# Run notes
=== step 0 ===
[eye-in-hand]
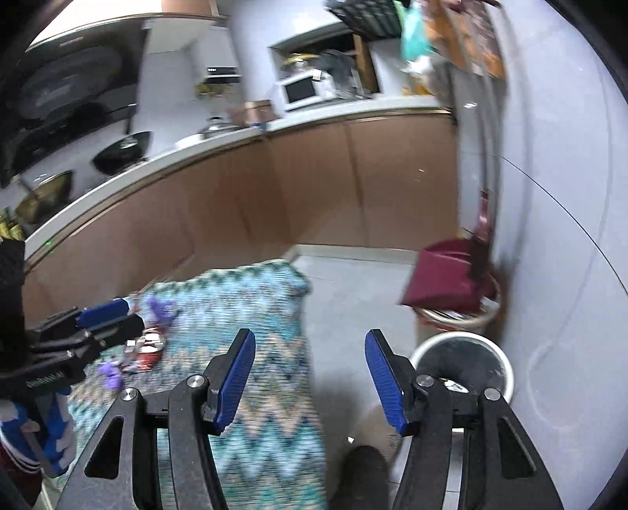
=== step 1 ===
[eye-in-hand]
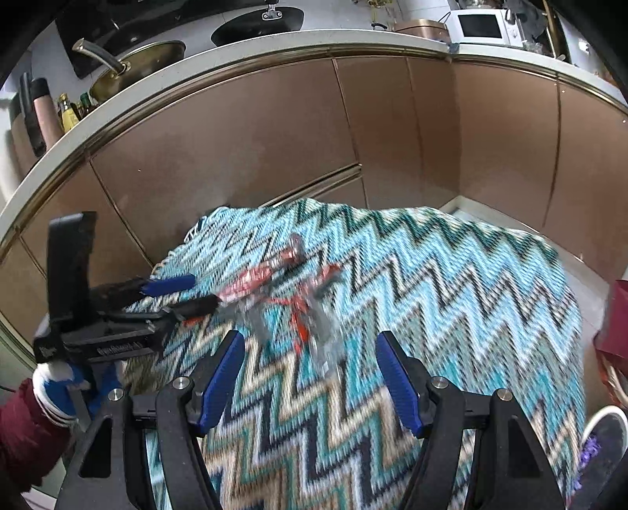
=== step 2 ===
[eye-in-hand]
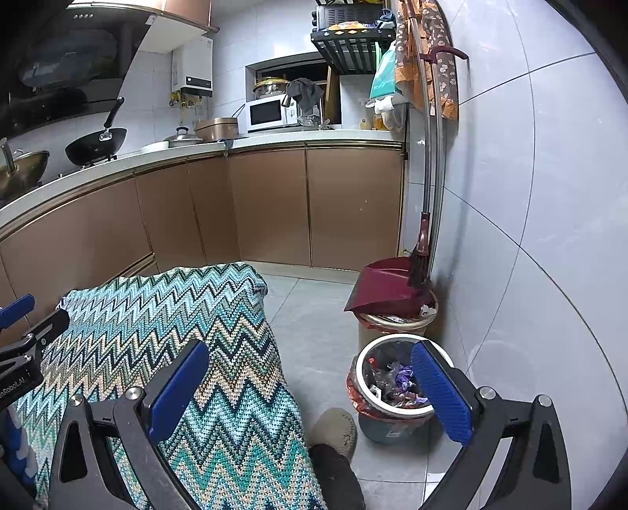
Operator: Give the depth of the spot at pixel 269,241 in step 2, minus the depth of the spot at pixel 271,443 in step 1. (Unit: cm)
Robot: 119.2 centimetres
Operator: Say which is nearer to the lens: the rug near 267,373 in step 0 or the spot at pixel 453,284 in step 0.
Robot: the rug near 267,373 in step 0
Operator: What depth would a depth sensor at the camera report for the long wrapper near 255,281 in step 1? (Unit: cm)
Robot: about 24.8 centimetres
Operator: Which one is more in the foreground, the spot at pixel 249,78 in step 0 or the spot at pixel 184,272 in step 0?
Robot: the spot at pixel 184,272 in step 0
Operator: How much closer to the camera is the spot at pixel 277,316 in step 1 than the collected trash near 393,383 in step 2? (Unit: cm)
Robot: 31.5 centimetres
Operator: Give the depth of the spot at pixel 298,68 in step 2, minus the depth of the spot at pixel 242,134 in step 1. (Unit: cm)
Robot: 100.6 centimetres
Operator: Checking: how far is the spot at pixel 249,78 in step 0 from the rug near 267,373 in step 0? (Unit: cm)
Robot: about 199.1 centimetres
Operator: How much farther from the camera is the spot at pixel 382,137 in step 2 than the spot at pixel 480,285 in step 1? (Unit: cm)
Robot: 70.4 centimetres
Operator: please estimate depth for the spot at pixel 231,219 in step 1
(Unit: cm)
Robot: about 42.0 centimetres
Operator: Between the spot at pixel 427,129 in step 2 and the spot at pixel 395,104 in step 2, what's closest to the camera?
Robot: the spot at pixel 427,129 in step 2
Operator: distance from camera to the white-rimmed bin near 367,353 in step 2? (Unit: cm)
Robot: about 57.0 centimetres
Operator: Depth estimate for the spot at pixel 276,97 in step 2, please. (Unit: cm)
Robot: about 136.3 centimetres
